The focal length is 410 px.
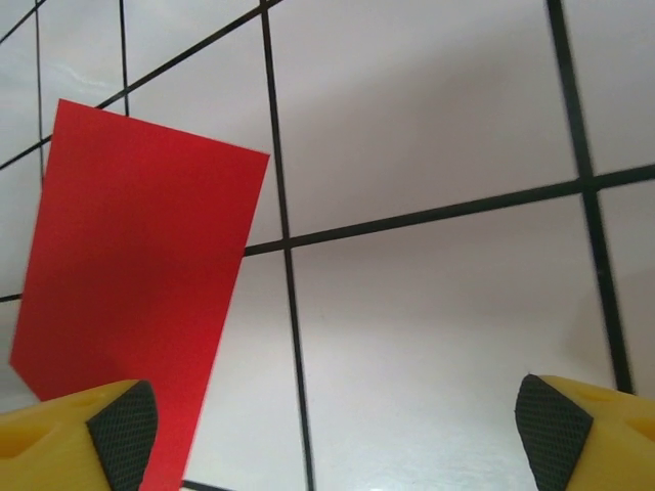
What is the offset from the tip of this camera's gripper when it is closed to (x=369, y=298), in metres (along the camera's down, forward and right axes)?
(-0.018, 0.044, 0.012)

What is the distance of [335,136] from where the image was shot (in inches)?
5.79

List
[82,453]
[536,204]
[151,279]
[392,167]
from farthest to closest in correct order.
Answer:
[151,279]
[392,167]
[536,204]
[82,453]

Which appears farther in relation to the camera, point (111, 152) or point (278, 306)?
point (111, 152)

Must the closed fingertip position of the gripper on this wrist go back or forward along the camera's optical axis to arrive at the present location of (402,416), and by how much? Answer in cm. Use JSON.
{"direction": "forward", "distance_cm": 3.7}

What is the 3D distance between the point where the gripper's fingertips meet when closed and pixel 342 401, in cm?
5.3

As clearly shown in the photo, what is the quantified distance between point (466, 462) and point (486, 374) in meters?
0.03

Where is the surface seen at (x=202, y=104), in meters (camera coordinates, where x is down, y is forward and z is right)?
(-0.067, 0.186, -0.058)

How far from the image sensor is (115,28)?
227 millimetres

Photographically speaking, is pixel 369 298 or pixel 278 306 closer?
pixel 369 298

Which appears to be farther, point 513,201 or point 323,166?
point 323,166

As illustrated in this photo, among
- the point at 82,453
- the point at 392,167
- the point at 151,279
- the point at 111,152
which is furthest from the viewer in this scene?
the point at 111,152

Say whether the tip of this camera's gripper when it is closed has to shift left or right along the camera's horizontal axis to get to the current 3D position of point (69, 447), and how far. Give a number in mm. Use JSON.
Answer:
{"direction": "left", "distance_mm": 44}

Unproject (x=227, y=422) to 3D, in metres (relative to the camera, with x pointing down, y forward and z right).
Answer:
(0.074, 0.171, -0.042)

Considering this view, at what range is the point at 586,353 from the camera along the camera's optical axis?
104 mm

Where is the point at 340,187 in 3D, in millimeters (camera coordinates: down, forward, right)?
(-22, 145, 5)

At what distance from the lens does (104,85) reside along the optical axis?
23.0cm

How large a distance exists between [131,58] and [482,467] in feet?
0.81

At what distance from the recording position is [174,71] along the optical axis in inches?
7.76

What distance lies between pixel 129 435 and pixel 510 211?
110 millimetres

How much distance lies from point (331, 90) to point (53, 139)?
0.697ft

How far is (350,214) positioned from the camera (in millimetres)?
143

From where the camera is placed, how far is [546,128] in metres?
0.11

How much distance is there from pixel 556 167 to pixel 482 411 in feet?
0.24

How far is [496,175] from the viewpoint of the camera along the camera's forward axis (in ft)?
0.38

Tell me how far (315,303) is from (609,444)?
0.10 meters

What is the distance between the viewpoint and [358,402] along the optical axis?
0.14 m
